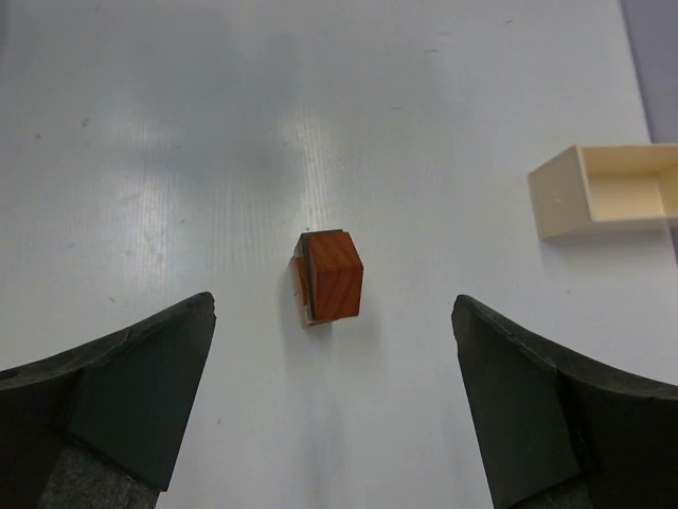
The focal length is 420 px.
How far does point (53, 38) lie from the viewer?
0.386 meters

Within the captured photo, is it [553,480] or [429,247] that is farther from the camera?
[429,247]

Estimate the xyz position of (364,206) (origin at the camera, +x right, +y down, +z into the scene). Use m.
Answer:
(0.017, -0.045, 0.410)

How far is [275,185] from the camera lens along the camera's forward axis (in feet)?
1.305

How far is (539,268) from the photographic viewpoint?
0.432 metres

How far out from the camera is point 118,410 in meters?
0.089

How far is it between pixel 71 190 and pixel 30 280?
83 millimetres

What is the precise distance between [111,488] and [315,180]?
1.117ft

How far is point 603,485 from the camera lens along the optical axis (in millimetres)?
65

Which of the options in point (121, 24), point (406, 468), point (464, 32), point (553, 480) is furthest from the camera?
point (464, 32)

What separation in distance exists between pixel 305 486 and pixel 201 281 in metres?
0.197

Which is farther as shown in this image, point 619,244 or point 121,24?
point 619,244

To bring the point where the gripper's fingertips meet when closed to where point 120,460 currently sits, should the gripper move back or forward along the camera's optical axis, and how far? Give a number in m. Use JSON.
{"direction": "back", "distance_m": 0.059}

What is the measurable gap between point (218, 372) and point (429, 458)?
203 millimetres

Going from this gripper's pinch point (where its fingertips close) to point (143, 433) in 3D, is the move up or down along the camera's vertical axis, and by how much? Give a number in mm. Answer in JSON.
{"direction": "down", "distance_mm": 25}

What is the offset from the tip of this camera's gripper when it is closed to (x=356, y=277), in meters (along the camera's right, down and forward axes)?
(0.011, -0.003, 0.116)

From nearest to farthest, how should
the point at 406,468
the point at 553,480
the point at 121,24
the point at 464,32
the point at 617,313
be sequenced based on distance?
the point at 553,480 → the point at 406,468 → the point at 121,24 → the point at 617,313 → the point at 464,32

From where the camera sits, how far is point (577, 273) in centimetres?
43.9

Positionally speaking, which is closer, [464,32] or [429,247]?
[429,247]

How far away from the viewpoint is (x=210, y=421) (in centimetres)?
34.7

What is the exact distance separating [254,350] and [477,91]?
1.181 feet

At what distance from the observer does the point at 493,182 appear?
1.449 ft

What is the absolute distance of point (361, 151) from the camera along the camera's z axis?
0.421 m

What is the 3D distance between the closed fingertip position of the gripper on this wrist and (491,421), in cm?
6.4

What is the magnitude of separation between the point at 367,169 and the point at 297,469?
28.3 centimetres

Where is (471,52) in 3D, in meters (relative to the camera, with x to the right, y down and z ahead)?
(0.141, -0.227, 0.470)

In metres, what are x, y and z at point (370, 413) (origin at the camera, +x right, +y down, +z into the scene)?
(0.020, 0.144, 0.373)
